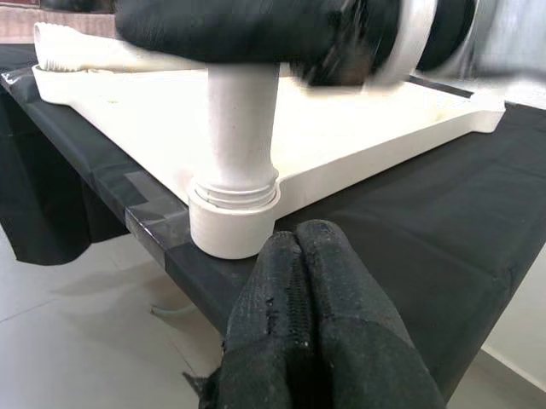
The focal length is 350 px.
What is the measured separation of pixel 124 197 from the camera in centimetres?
24.4

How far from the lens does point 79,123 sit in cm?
34.1

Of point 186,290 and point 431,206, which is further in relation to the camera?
point 431,206

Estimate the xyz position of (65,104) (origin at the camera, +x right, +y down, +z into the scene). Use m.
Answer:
(-0.231, -0.110, 0.376)

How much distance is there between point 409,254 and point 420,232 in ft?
0.104

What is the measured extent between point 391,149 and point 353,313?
270mm

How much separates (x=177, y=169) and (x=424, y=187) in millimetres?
219

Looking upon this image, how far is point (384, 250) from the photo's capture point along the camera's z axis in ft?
0.763

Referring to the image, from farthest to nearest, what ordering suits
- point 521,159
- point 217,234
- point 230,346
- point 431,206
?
point 521,159, point 431,206, point 217,234, point 230,346

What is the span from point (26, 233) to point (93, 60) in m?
0.589

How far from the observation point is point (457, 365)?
0.167 m

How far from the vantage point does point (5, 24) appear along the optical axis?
1.076 meters

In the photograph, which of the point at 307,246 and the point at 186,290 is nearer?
the point at 307,246

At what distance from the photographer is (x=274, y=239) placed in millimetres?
84

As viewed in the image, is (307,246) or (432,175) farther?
(432,175)

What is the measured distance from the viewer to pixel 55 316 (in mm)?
930

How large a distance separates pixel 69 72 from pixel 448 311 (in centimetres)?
41.1

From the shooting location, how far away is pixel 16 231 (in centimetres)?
77.4

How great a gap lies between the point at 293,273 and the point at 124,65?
0.412 metres

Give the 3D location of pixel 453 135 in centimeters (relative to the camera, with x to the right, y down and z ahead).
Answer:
(22.3, -8.9, 44.0)

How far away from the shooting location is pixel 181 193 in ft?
0.797

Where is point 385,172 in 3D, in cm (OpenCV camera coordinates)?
(10.1, -3.1, 32.7)

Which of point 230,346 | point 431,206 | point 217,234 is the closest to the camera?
point 230,346
